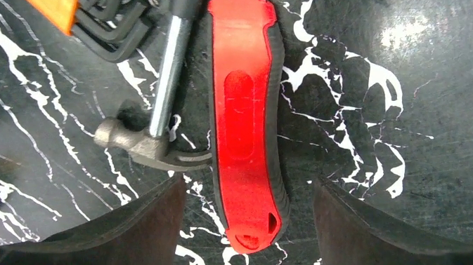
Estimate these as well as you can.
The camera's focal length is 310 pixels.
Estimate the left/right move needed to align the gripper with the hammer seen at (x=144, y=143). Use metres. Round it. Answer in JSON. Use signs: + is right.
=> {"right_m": -0.05}
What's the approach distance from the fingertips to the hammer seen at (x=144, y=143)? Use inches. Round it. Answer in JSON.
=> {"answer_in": 1}
